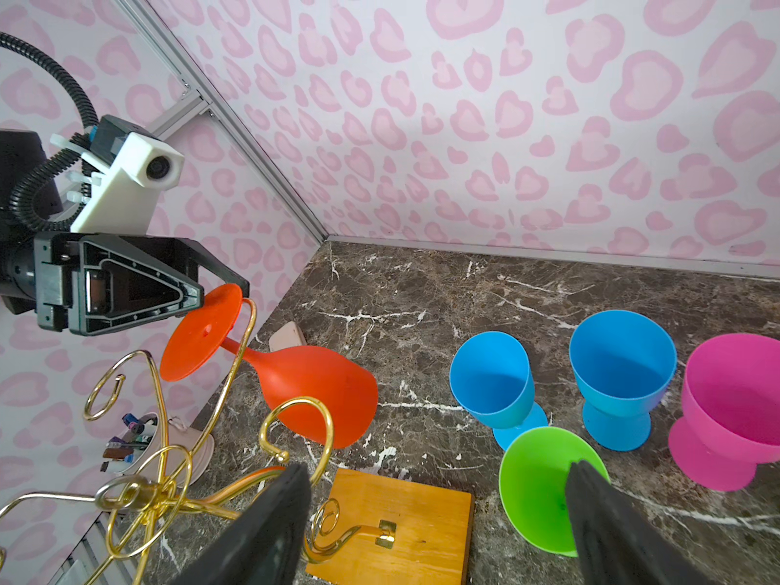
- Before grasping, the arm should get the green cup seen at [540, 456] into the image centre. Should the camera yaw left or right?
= right
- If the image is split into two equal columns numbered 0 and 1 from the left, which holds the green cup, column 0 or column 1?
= column 1
